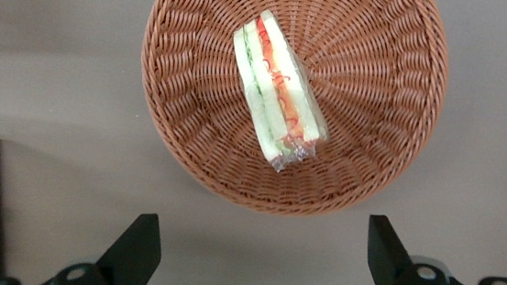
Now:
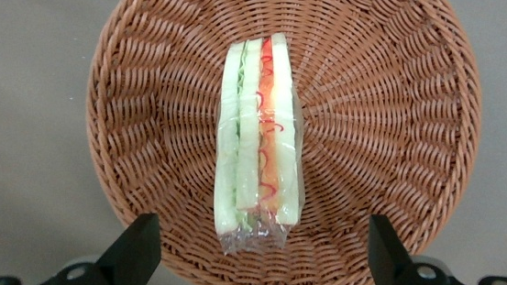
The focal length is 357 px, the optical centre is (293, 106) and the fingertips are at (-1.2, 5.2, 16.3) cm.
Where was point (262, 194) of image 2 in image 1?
[289, 126]
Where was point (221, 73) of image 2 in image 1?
[234, 56]
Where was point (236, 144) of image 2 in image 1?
[260, 100]
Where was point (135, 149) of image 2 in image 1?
[195, 134]
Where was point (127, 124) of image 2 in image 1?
[183, 118]
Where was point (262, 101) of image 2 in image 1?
[269, 64]
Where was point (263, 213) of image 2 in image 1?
[294, 138]
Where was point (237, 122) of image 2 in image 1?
[257, 85]
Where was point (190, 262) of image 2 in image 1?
[263, 199]
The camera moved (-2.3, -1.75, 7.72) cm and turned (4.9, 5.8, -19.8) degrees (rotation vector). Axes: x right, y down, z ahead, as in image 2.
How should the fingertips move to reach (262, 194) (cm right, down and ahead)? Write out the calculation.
Match in image 1: (289, 126)
Lens distortion: small
With the camera's turn undone = (289, 126) rotated by (-4.9, -5.8, 19.8) degrees = (241, 148)
Disparity in y = 148 - 194 = -46 px
Pixels from centre = 148 - 106 = 42 px
Depth = (focal length · move down - pixels from centre · move ahead) / disparity = (357 · (-1.75) - 42 · 7.72) / (-46) = (-624.75 - 324.24) / (-46) = -948.99 / (-46) = 20.6 cm
Right of the camera = (x - centre x) · depth / focal length = (262 - 293) · 20.6 / 357 = -1.8 cm
Down from the camera = (y - centre y) · depth / focal length = (194 - 106) · 20.6 / 357 = 5.1 cm
Offset = (right, down, depth) - fingertips = (-1.8, 5.1, 20.6) - (-1.2, 5.2, 16.3) = (-0.6, -0.1, 4.3) cm
Between the fingers? no
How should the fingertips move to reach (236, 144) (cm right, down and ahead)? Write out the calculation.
Match in image 1: (260, 100)
Lens distortion: small
With the camera's turn undone = (260, 100) rotated by (-4.9, -5.8, 19.8) degrees = (223, 113)
Disparity in y = 113 - 144 = -31 px
Pixels from centre = 113 - 106 = 7 px
Depth = (focal length · move down - pixels from centre · move ahead) / disparity = (357 · (-1.75) - 7 · 7.72) / (-31) = (-624.75 - 54.04) / (-31) = -678.79 / (-31) = 21.9 cm
Right of the camera = (x - centre x) · depth / focal length = (236 - 293) · 21.9 / 357 = -3.5 cm
Down from the camera = (y - centre y) · depth / focal length = (144 - 106) · 21.9 / 357 = 2.3 cm
Offset = (right, down, depth) - fingertips = (-3.5, 2.3, 21.9) - (-1.2, 5.2, 16.3) = (-2.3, -2.9, 5.6) cm
Between the fingers? no
